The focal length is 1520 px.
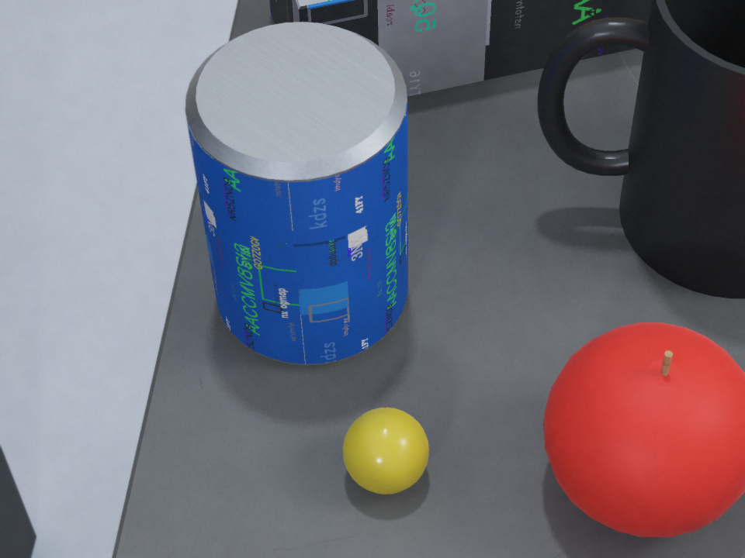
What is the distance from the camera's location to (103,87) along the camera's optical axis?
6.454 ft

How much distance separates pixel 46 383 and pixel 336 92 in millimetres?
1239

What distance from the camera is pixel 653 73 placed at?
536mm

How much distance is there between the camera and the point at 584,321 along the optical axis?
22.81 inches

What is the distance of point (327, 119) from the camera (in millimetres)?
495

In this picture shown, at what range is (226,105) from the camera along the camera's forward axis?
0.50m

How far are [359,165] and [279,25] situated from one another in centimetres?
6.7

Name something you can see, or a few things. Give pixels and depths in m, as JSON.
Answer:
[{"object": "mug", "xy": [671, 138], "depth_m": 0.540}]

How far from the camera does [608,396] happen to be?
0.48 m

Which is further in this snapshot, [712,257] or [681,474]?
[712,257]

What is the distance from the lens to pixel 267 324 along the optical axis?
0.55m

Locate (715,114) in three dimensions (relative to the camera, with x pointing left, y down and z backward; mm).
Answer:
(-116, -56, -516)

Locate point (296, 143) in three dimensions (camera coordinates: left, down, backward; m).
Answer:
(0.024, -0.043, -0.489)

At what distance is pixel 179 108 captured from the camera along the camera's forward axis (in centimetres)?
194.0

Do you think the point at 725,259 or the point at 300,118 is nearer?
the point at 300,118

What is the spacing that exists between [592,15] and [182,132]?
4.300 ft

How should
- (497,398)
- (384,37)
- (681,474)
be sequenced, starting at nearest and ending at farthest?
(681,474) < (497,398) < (384,37)

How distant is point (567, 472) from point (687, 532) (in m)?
0.04
